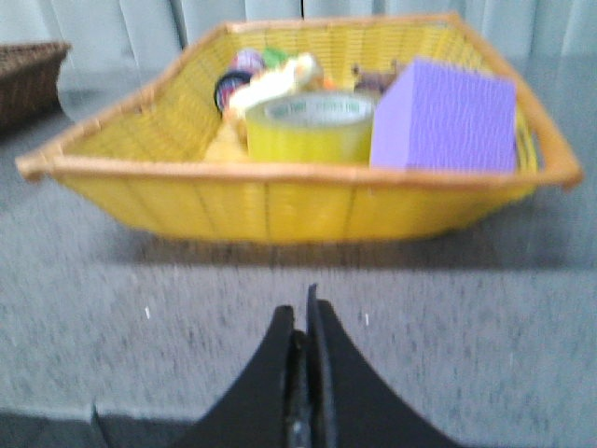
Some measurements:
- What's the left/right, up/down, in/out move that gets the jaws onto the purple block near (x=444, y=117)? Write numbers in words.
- Eight centimetres to the right, three centimetres up, fifteen centimetres forward
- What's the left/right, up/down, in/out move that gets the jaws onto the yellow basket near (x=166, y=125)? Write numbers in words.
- Eleven centimetres to the left, zero centimetres up, twenty-nine centimetres forward
